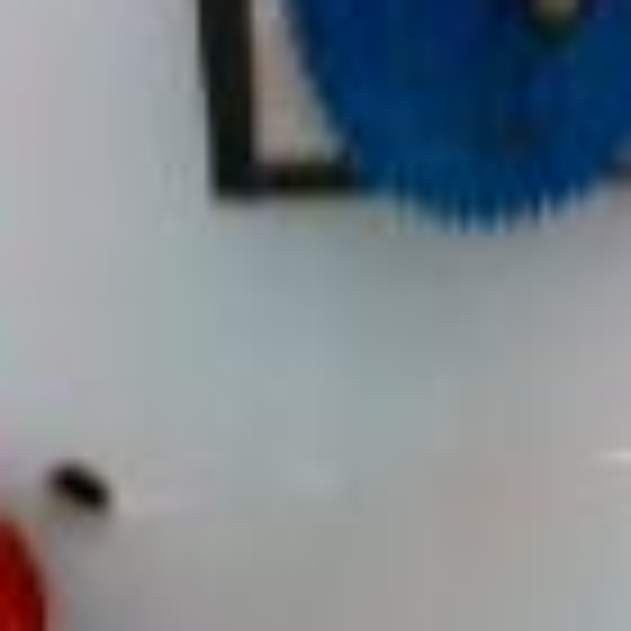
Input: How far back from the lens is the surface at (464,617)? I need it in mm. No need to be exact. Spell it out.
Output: Three hundred sixty-five millimetres.
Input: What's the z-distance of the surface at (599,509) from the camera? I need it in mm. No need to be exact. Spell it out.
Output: Three hundred forty-two millimetres.
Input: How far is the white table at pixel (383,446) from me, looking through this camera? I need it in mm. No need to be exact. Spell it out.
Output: Three hundred forty-one millimetres.
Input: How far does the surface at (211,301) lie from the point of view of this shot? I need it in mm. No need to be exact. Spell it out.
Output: Three hundred twenty-nine millimetres.
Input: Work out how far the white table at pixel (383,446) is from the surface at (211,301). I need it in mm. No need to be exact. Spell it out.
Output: One hundred thirteen millimetres.
